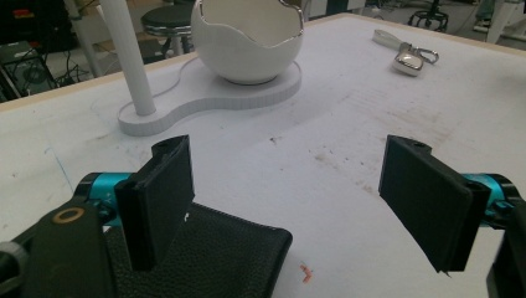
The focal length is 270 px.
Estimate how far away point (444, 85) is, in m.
0.376
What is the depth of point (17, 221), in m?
0.196
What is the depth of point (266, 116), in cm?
30.8
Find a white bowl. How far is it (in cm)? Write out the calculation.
Position in the image: (235, 52)
Edge pixels: (194, 42), (300, 42)
Apparent size = 300 − 194 = 106 px
True size ≈ 12.2 cm
Depth = focal length × true size / apparent size = 270 × 12.2 / 106 = 31.1 cm
